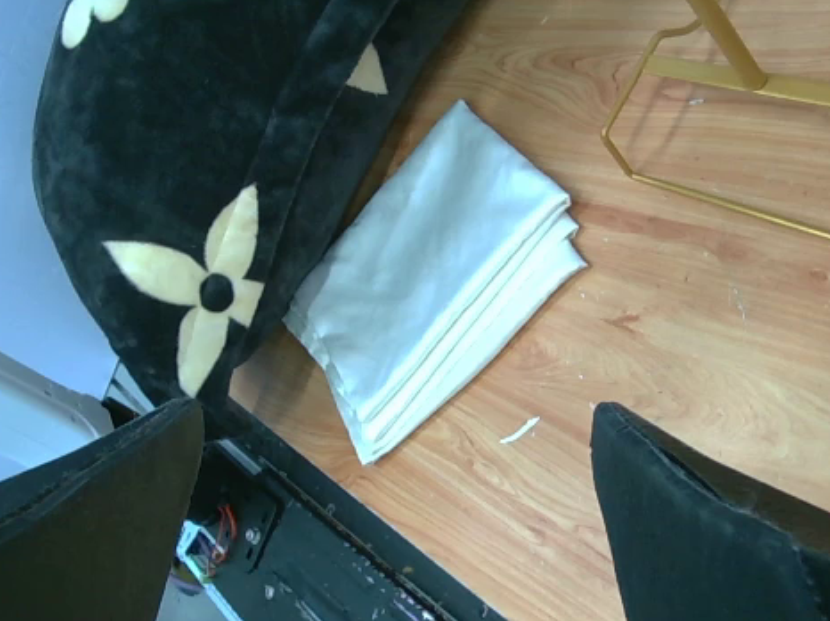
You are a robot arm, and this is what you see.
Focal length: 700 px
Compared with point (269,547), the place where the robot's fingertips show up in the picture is higher.
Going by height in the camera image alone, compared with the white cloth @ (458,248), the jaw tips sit lower.
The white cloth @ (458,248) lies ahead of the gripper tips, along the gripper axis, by 12.0 inches.
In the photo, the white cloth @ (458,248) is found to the right of the gripper.
